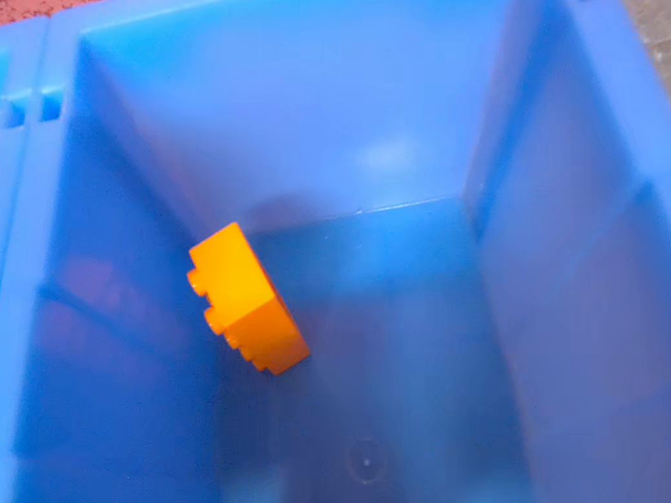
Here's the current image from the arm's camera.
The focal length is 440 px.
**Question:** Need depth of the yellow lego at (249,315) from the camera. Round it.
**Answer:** 14cm

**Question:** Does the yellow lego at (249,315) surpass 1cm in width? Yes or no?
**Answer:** yes

